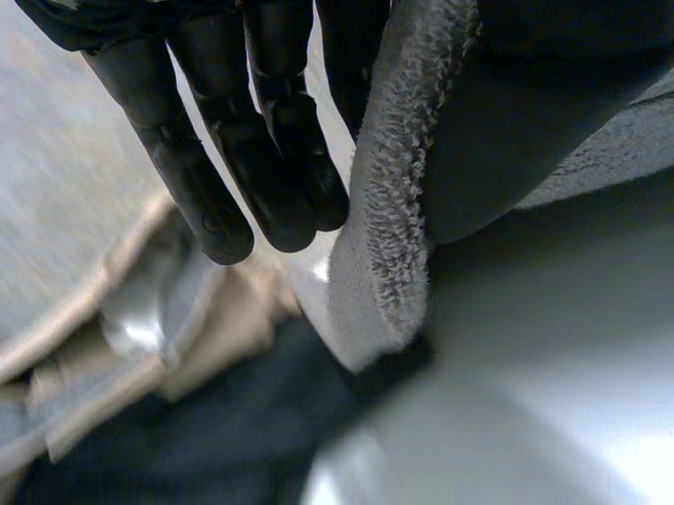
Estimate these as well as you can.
I need the actual distance from the spot at pixel (150, 470) to the dark blue cloth at pixel (199, 443), not the on-screen one.
A) 193 millimetres B) 51 millimetres C) 99 millimetres D) 26 millimetres
D
Please determine how far apart the spot at pixel (508, 481) and the spot at pixel (112, 137) are.
A) 961 millimetres B) 201 millimetres C) 339 millimetres D) 571 millimetres
D
Between the dark blue cloth at pixel (199, 443) and the spot at pixel (41, 329), how much farther out is the latter?
A) 7 millimetres B) 34 millimetres C) 16 millimetres D) 3 millimetres
B
How far off is the spot at pixel (508, 481) from whoever took this picture?
A) 39 millimetres B) 162 millimetres C) 80 millimetres D) 19 millimetres
B
What distance is the spot at pixel (318, 362) from the camera at?
A) 499 millimetres B) 238 millimetres C) 345 millimetres D) 165 millimetres
B
Need the closer of the spot at pixel (62, 286) and the spot at pixel (150, 470) to the camera.
A) the spot at pixel (62, 286) B) the spot at pixel (150, 470)
B
How far is the spot at pixel (112, 137) from me, looking through this camera?
A) 1154 millimetres B) 1700 millimetres C) 783 millimetres D) 532 millimetres
D
Report the point-to-point distance between the spot at pixel (62, 286) and the spot at pixel (41, 329).
A) 602 millimetres B) 361 millimetres C) 130 millimetres D) 216 millimetres
B
